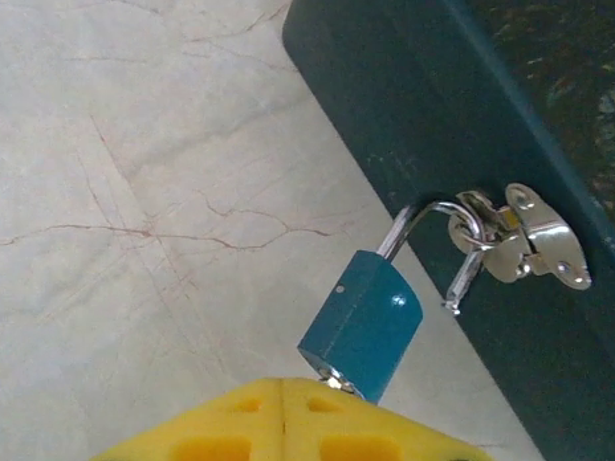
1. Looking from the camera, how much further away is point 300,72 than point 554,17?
Roughly 6.9 cm.
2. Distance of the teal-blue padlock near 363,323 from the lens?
Roughly 11.1 cm.
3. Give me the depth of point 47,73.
Roughly 14.3 cm.
